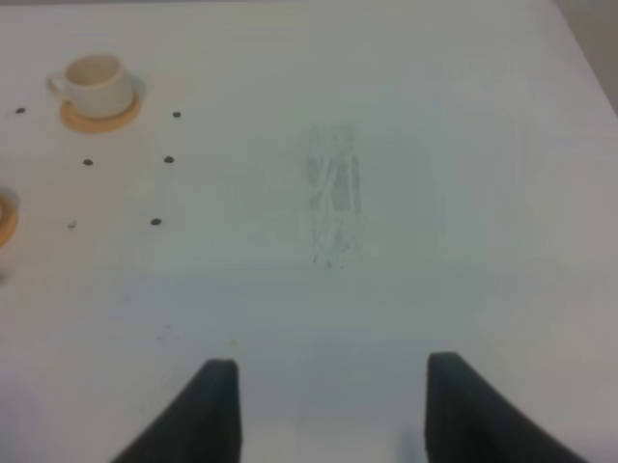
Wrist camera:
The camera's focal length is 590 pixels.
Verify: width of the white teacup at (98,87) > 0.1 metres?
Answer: no
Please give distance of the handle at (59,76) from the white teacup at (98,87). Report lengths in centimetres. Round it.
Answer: 4 centimetres
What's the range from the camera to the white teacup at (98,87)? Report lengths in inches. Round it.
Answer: 20 inches
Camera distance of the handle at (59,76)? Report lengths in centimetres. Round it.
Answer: 52 centimetres
